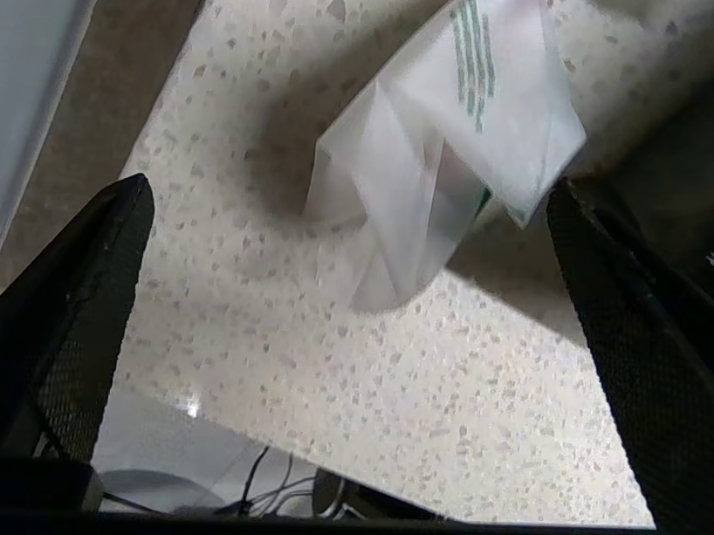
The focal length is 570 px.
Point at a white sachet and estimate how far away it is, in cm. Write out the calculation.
Position in the image: (400, 162)
Opposite edges: (383, 68), (533, 212)
Size in pixels = √((533 - 383)² + (212 - 68)²) = 208 px
Real size ≈ 4.3 cm
Distance = focal length · real size / size in pixels = 570 · 4.3 / 208 = 11.8 cm
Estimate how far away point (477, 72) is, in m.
0.110
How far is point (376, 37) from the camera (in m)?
0.138
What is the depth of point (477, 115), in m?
0.109
